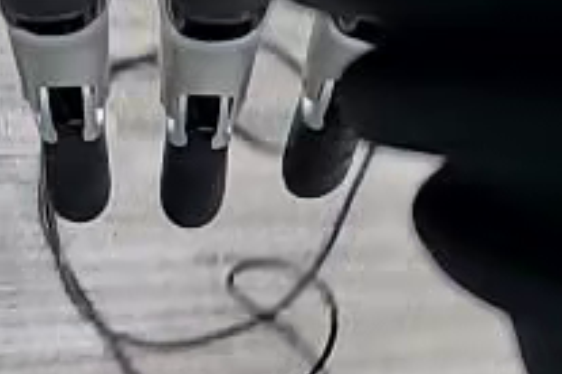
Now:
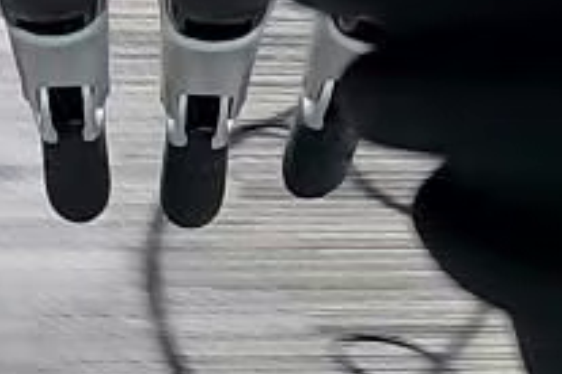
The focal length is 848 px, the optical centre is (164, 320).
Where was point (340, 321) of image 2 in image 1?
[220, 250]
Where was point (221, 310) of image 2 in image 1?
[112, 241]
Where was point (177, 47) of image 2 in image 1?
on the gripper
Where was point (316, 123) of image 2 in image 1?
on the gripper
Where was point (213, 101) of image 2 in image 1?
on the gripper
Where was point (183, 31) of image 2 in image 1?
on the gripper
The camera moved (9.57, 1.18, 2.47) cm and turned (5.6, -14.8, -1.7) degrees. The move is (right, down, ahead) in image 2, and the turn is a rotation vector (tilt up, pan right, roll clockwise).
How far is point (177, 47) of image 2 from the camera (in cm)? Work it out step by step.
In image 1: it moves with the camera, so can't triangulate
Estimated depth ≈ 14.0 cm
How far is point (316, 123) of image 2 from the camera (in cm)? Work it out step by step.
In image 1: it moves with the camera, so can't triangulate
Estimated depth ≈ 16.0 cm
